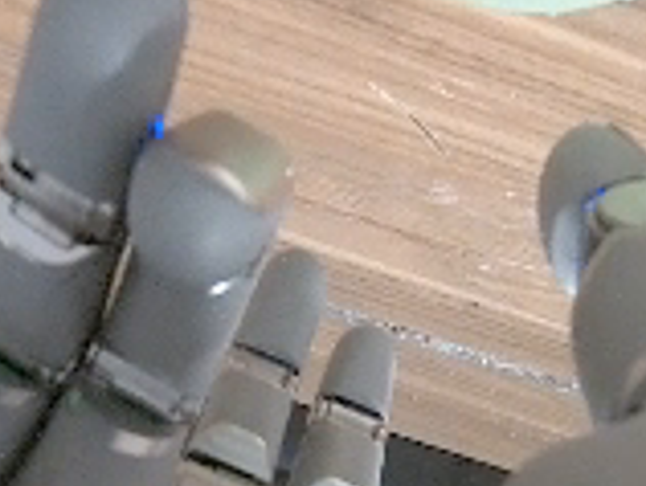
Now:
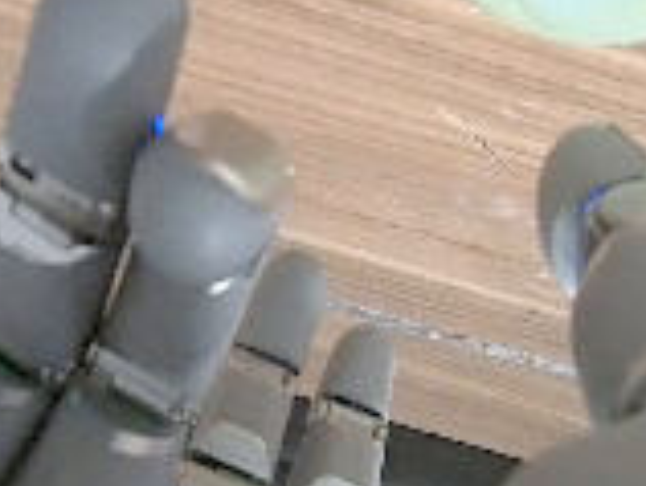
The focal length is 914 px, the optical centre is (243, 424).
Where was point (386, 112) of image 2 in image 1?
[318, 87]
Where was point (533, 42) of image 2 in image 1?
[462, 14]
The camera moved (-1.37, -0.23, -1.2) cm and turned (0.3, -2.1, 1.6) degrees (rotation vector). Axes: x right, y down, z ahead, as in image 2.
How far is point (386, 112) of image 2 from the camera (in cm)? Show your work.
In image 1: (318, 87)
Lens distortion: small, but non-square pixels can throw off triangulation
Depth ≈ 27.0 cm
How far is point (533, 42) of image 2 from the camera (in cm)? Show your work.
In image 1: (462, 14)
Lens distortion: small, but non-square pixels can throw off triangulation
Depth ≈ 22.1 cm
